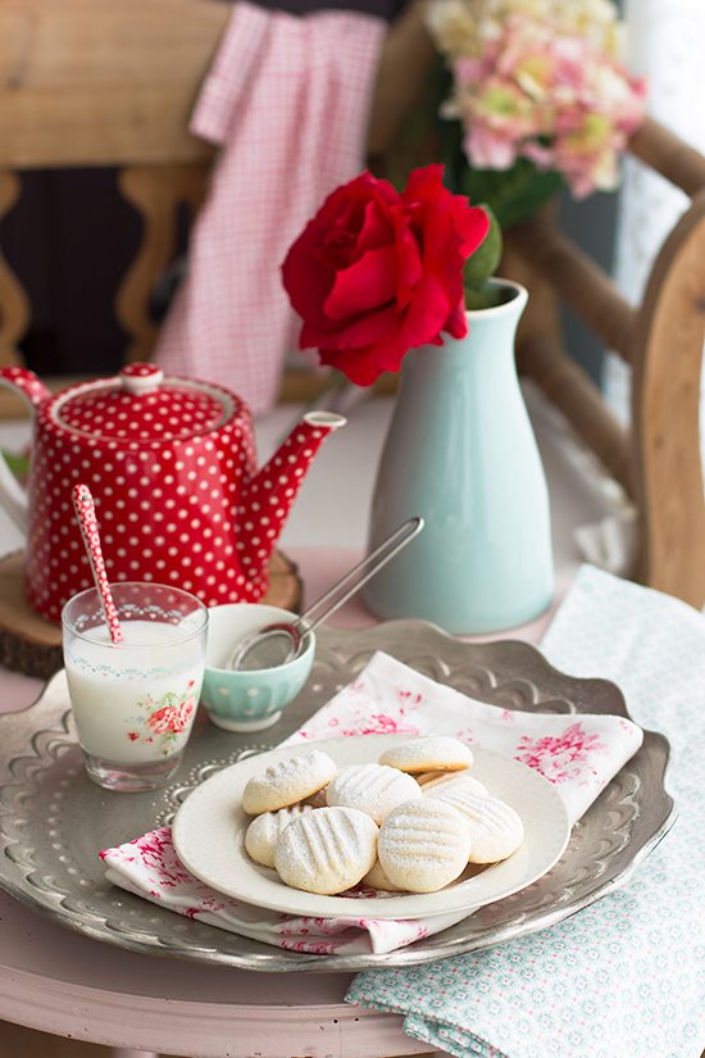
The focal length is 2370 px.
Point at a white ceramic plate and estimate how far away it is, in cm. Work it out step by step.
Position in the image: (265, 889)
Edge pixels: (173, 839), (569, 835)
Size in the image = sqrt((569 - 173)^2 + (839 - 835)^2) = 396 px
True size ≈ 18.4 cm
Depth = focal length * true size / size in the image = 2370 * 18.4 / 396 = 110.1 cm
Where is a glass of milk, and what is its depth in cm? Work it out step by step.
Position in the image: (133, 682)
Edge pixels: (128, 790), (141, 582)
Size in the image = sqrt((141 - 128)^2 + (790 - 582)^2) = 208 px
True size ≈ 10.4 cm
Depth = focal length * true size / size in the image = 2370 * 10.4 / 208 = 118.5 cm
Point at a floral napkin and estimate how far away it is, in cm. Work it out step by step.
Position in the image: (389, 713)
Edge pixels: (146, 898), (619, 717)
Size in the image = sqrt((619 - 146)^2 + (898 - 717)^2) = 506 px
True size ≈ 25.5 cm
Depth = focal length * true size / size in the image = 2370 * 25.5 / 506 = 119.4 cm
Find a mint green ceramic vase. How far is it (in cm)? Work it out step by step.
Position in the image: (465, 485)
Edge pixels: (460, 631), (496, 280)
Size in the image = sqrt((496 - 460)^2 + (631 - 280)^2) = 353 px
True size ≈ 20.6 cm
Depth = focal length * true size / size in the image = 2370 * 20.6 / 353 = 138.3 cm
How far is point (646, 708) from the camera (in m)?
1.307
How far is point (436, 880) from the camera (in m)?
1.060
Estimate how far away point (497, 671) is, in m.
1.307
